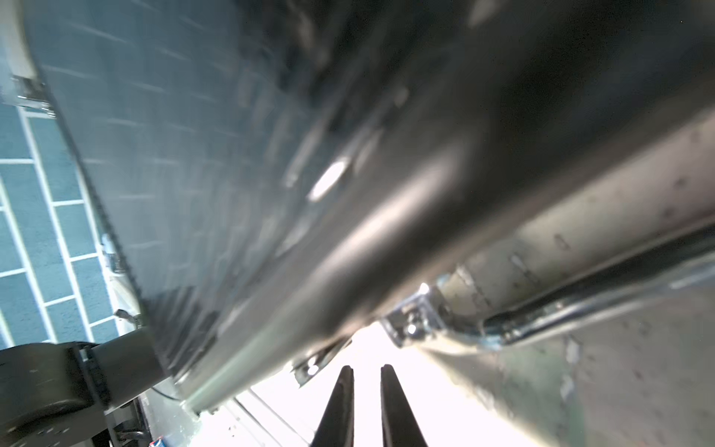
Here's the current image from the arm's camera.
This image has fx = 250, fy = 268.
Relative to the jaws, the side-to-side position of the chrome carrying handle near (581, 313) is 2.5 in right.
